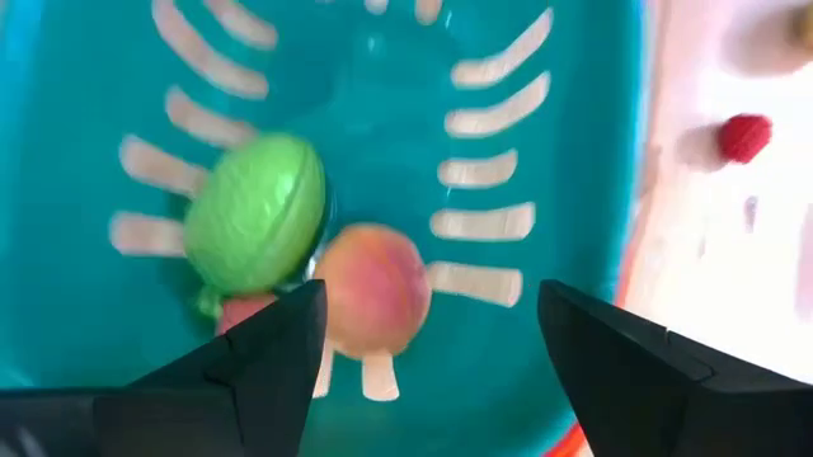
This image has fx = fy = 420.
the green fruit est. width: 0.045 m
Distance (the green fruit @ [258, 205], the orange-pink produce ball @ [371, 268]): 0.049 m
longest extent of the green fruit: 0.068 m
